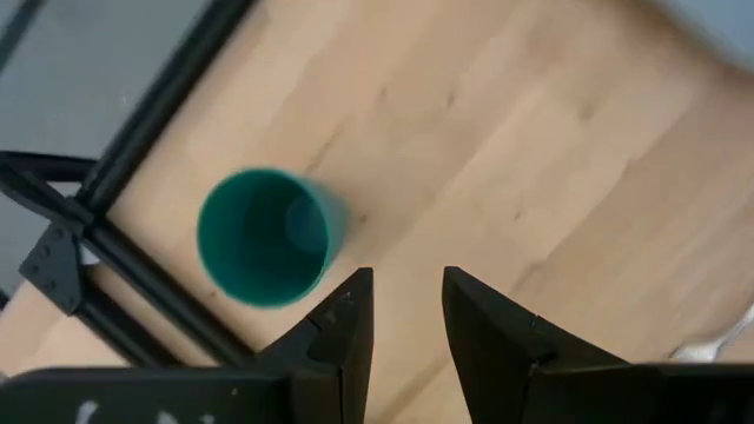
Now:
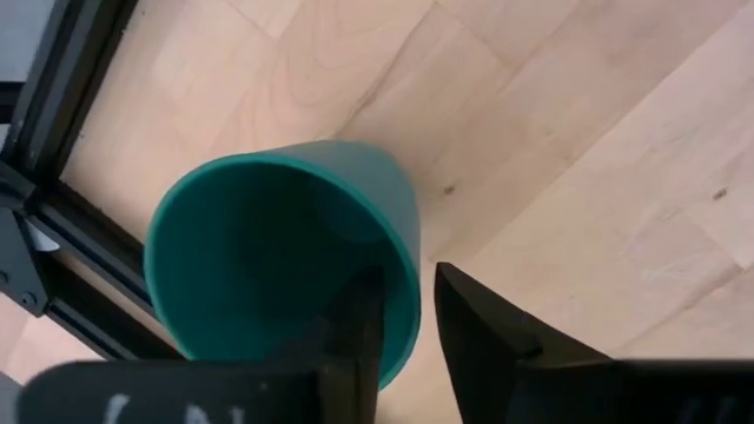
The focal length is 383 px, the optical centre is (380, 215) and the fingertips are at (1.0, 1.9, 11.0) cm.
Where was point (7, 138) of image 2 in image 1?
[81, 187]
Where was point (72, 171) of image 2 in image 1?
[116, 211]
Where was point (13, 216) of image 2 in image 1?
[72, 237]
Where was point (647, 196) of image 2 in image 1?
[478, 218]
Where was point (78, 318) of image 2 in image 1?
[100, 317]
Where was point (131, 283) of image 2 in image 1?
[151, 288]
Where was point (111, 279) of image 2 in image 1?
[134, 285]
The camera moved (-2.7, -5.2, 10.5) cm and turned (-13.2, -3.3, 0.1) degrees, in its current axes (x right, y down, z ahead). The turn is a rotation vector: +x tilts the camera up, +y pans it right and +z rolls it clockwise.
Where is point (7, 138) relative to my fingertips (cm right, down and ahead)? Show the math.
Match in image 1: (81, 187)
Lens distortion: small
Without the rotation = (81, 187) rotated by (13.2, 3.3, -0.1) degrees = (103, 99)
Shift in x = 103 - 7 = 96 px
Pixels from centre = 103 - 380 = -277 px
Depth = (focal length * move right - pixels from centre * move ahead) / shift = (383 * (-2.7) - (-277) * 10.5) / 96 = (-1034.1 - (-2908.5)) / 96 = 1874.4 / 96 = 19.5 cm
Right of the camera: about -19.2 cm
Down from the camera: about -4.0 cm
From the fingertips = (right, down, depth) - fingertips = (-19.2, -4.0, 19.5) - (1.0, 1.9, 11.0) = (-20.2, -5.9, 8.5) cm
Between the fingers? no
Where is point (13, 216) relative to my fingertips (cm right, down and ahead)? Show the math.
Match in image 1: (72, 237)
Lens distortion: small
Without the rotation = (72, 237) rotated by (13.2, 3.3, -0.1) degrees = (103, 150)
Shift in x = 103 - 13 = 90 px
Pixels from centre = 103 - 380 = -277 px
Depth = (focal length * move right - pixels from centre * move ahead) / shift = (383 * (-2.7) - (-277) * 10.5) / 90 = (-1034.1 - (-2908.5)) / 90 = 1874.4 / 90 = 20.8 cm
Right of the camera: about -20.2 cm
Down from the camera: about 0.0 cm
From the fingertips = (right, down, depth) - fingertips = (-20.2, 0.0, 20.8) - (1.0, 1.9, 11.0) = (-21.2, -1.9, 9.8) cm
Between the fingers? no
